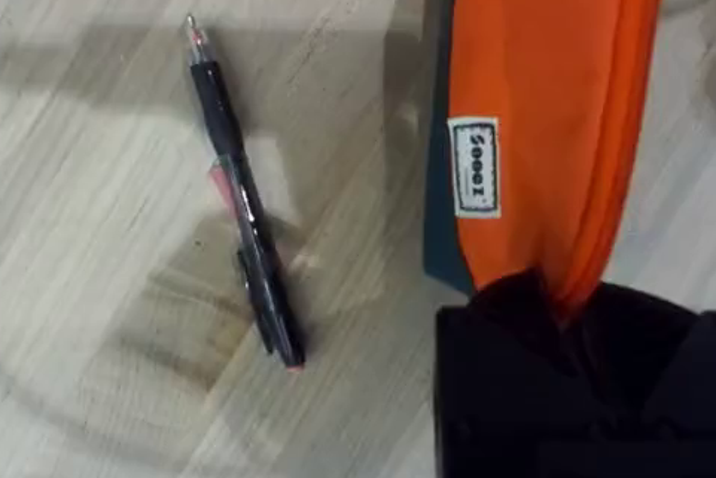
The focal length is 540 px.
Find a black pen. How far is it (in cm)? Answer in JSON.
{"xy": [259, 262], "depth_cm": 22.3}
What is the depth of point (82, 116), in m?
0.203
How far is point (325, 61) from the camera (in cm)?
22.6
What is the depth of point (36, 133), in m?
0.200
